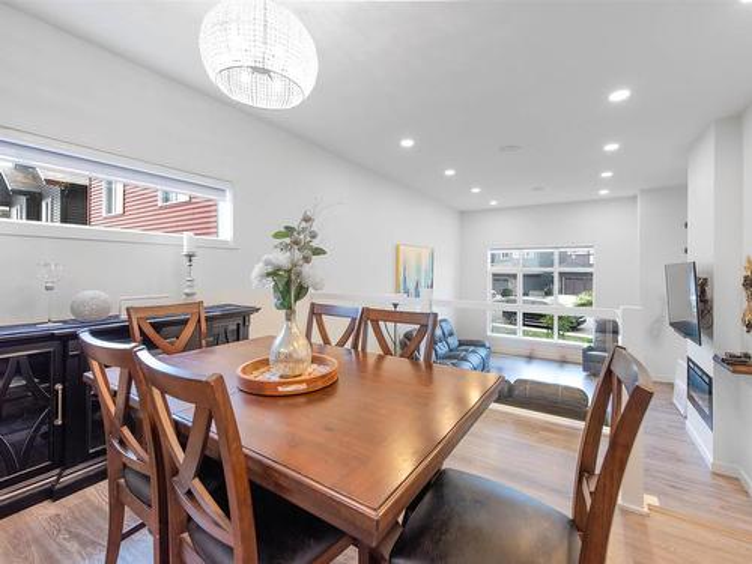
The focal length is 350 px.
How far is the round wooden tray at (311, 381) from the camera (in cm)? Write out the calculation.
Endpoints: (237, 379), (337, 372)
Actual size ≈ 39.4 cm
Size in pixels = sqrt((337 - 237)^2 + (379 - 372)^2) = 100 px
Depth = focal length * actual size / size in pixels = 350 * 39.4 / 100 = 137.9 cm
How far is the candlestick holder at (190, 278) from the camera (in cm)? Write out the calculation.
Endpoints: (189, 251), (189, 299)
Actual size ≈ 37.4 cm
Size in pixels = 299 - 251 = 48 px
Depth = focal length * actual size / size in pixels = 350 * 37.4 / 48 = 272.7 cm
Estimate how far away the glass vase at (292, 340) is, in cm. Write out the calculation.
Endpoints: (289, 309), (289, 378)
Actual size ≈ 28.2 cm
Size in pixels = 378 - 309 = 69 px
Depth = focal length * actual size / size in pixels = 350 * 28.2 / 69 = 143.0 cm
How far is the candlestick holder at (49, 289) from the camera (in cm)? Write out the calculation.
Endpoints: (49, 260), (49, 322)
Actual size ≈ 36.6 cm
Size in pixels = 322 - 260 = 62 px
Depth = focal length * actual size / size in pixels = 350 * 36.6 / 62 = 206.6 cm
